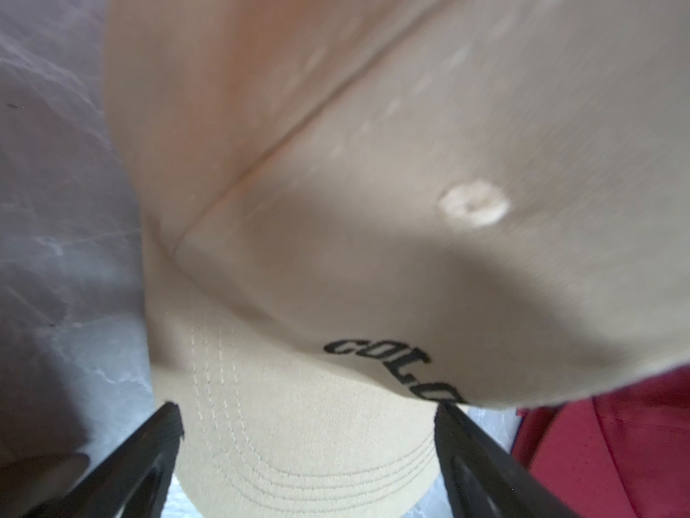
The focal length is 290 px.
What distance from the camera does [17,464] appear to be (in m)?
0.095

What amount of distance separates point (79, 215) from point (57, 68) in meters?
0.051

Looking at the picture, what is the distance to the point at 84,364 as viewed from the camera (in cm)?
10.4

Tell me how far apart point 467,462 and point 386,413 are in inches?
2.36

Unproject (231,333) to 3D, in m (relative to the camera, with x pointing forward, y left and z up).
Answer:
(0.113, 0.046, -0.028)

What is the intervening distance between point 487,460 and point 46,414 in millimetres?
152

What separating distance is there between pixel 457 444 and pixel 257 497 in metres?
0.089

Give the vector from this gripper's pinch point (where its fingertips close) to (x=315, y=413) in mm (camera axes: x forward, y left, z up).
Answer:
(31, 2, -14)

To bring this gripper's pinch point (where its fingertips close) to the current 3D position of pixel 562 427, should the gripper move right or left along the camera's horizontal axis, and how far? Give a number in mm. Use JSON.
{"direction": "right", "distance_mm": 149}

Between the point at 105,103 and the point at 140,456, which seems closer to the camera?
the point at 140,456

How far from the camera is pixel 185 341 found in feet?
0.362

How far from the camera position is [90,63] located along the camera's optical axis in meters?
0.098

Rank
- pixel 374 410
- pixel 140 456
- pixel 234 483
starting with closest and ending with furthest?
pixel 140 456 → pixel 234 483 → pixel 374 410

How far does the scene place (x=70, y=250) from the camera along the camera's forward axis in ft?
0.326

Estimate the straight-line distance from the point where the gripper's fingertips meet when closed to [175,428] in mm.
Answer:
42

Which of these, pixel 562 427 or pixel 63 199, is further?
pixel 562 427

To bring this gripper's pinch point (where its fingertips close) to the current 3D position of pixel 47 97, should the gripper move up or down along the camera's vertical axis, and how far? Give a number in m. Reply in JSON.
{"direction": "up", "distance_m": 0.105}

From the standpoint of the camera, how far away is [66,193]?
98mm

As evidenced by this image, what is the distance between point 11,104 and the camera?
88 millimetres

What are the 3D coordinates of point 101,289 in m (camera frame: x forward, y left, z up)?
(0.105, 0.097, -0.012)

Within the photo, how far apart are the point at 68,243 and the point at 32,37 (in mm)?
70

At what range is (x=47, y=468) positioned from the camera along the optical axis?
0.309 ft

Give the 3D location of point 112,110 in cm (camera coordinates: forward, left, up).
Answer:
(10.1, 9.0, 5.4)

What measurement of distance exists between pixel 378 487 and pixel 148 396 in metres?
0.115

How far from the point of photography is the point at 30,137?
0.300ft

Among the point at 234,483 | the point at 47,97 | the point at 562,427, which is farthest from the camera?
the point at 562,427
